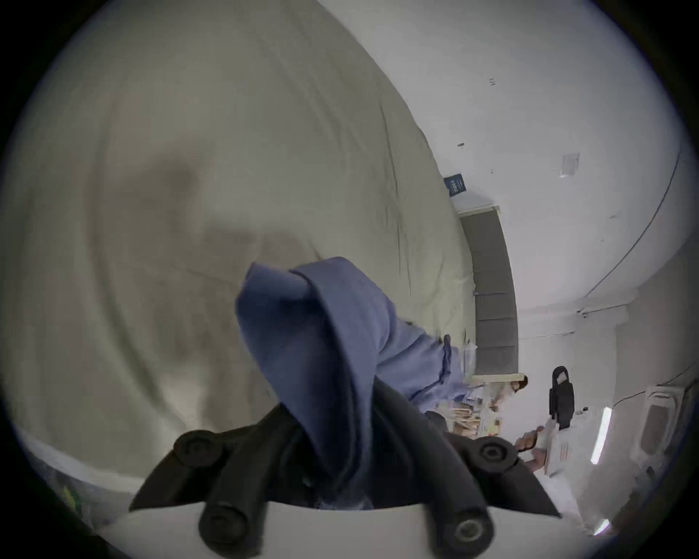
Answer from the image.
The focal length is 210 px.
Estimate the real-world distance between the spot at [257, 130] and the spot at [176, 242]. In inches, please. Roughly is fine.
4
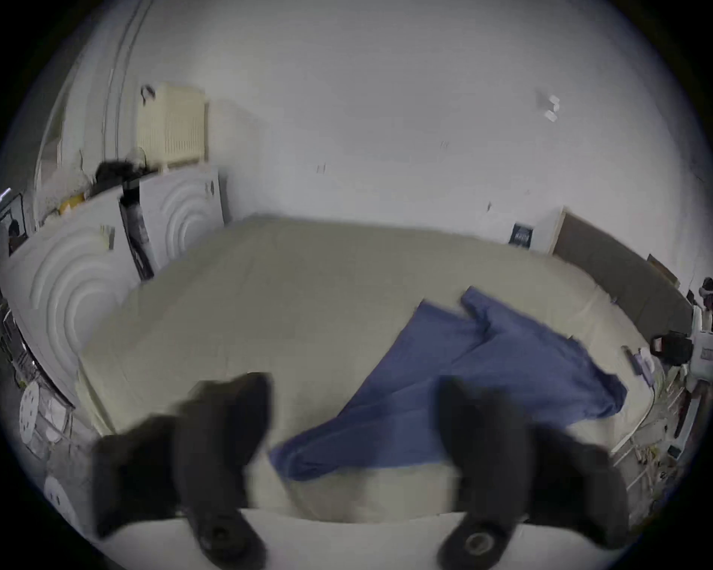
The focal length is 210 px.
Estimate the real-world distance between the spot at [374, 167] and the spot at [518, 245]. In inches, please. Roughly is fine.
41
